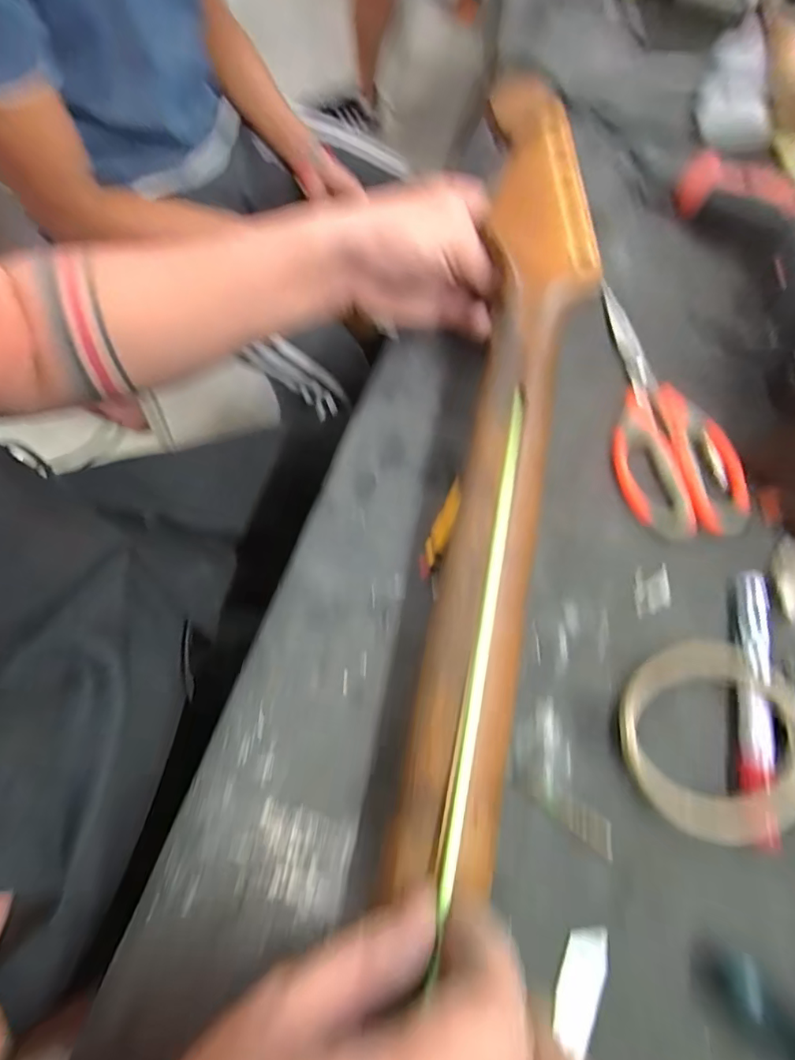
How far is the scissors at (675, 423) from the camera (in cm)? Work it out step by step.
Edge pixels: (603, 283), (739, 532)
True size across the line of sight ≈ 19.8 cm
Size in pixels = √((739 - 603)² + (532 - 283)²) = 284 px
Focal length ≈ 490 px
Depth = focal length × true size / size in pixels = 490 × 19.8 / 284 = 34.2 cm
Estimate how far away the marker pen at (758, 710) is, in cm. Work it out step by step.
Edge pixels: (749, 571), (759, 846)
True size across the line of sight ≈ 14.8 cm
Size in pixels = √((759 - 749)² + (846 - 571)²) = 275 px
Depth = focal length × true size / size in pixels = 490 × 14.8 / 275 = 26.4 cm
